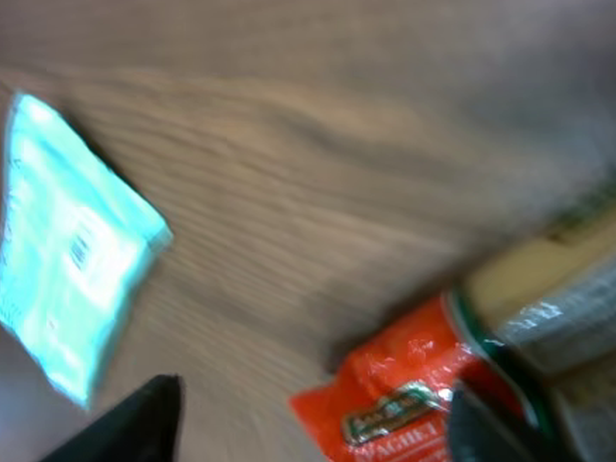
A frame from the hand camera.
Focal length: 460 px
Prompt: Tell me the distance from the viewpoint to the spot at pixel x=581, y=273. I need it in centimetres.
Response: about 9.3 cm

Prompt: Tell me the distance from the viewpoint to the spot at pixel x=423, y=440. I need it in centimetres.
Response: about 10.6 cm

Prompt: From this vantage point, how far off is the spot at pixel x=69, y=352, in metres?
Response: about 0.216 m

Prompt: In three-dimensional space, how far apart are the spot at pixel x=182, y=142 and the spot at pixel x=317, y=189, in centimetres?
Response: about 5.8 cm

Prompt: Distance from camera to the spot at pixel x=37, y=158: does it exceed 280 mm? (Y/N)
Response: N

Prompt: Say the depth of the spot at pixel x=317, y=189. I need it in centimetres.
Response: about 12.9 cm

